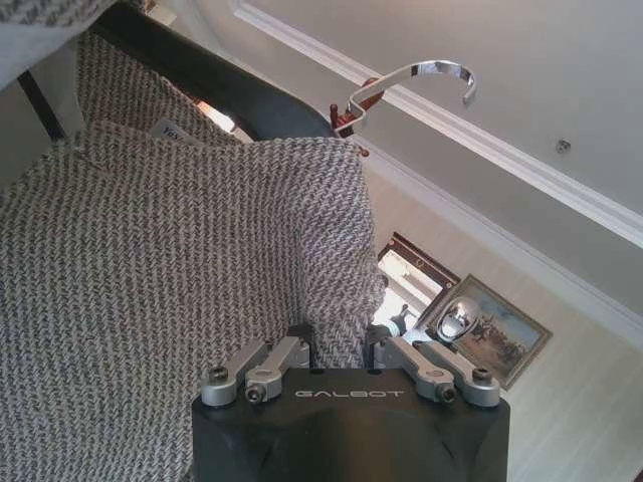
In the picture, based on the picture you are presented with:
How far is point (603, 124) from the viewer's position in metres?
2.037

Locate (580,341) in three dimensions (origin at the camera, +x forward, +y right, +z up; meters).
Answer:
(3.175, 2.139, -0.795)

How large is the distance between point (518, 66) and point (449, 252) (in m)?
1.852

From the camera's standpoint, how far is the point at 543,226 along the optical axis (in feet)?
9.922

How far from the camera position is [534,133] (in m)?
2.454

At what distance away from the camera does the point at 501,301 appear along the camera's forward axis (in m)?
3.408

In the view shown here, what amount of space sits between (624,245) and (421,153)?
1654mm

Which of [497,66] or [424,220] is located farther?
[424,220]

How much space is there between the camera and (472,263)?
357.3 centimetres

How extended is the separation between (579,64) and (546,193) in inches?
39.07

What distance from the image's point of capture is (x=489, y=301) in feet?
11.255

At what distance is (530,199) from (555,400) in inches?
63.69

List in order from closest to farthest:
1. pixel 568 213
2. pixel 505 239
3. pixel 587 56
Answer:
pixel 587 56
pixel 568 213
pixel 505 239

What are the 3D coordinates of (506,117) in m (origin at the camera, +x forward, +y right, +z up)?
(2.523, 1.223, 0.816)

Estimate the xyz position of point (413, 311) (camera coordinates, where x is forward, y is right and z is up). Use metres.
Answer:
(3.522, 0.861, -0.604)

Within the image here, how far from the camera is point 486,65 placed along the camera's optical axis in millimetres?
2282

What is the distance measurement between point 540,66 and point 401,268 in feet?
6.717

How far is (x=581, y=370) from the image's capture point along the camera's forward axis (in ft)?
10.215

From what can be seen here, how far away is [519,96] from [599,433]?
257.3 centimetres

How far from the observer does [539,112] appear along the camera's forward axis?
2.299m

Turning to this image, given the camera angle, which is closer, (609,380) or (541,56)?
(541,56)

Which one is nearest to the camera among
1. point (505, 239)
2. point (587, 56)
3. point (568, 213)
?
point (587, 56)
